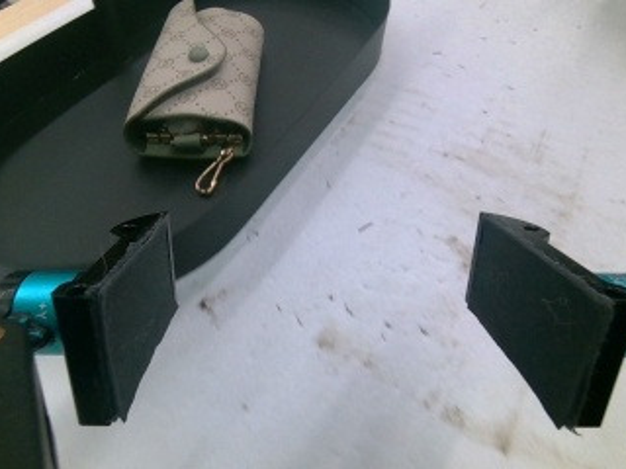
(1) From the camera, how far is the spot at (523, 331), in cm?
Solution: Somewhere near 9.0 cm.
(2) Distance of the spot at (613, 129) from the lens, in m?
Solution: Maybe 0.260 m.
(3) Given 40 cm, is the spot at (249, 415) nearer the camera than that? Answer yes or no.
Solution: yes
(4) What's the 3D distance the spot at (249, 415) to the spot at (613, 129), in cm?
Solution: Around 25.9 cm.
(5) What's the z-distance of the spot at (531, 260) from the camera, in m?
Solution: Approximately 0.088 m.
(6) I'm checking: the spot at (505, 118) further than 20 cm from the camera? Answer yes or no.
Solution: yes
